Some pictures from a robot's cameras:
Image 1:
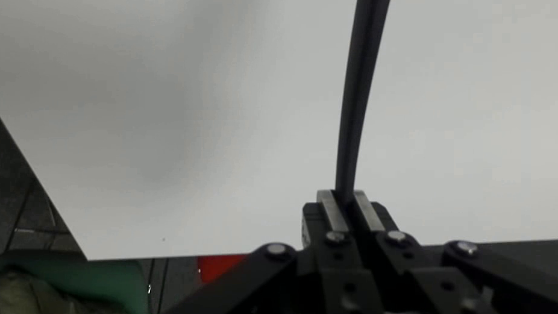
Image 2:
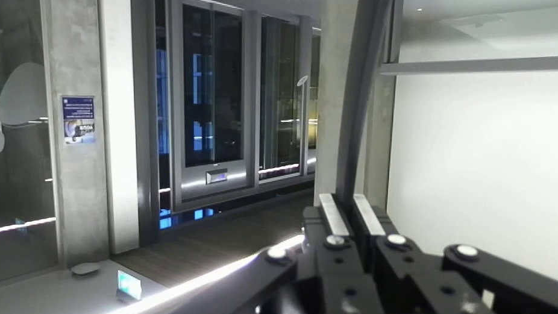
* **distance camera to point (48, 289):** 340 centimetres
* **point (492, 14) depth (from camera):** 175 centimetres
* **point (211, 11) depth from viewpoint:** 561 centimetres
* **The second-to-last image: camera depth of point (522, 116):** 47 centimetres
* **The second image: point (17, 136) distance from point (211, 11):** 290 centimetres
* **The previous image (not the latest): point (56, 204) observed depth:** 53 centimetres
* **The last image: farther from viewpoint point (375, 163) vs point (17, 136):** point (17, 136)
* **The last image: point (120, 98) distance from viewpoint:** 404 centimetres
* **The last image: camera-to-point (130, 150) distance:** 419 centimetres
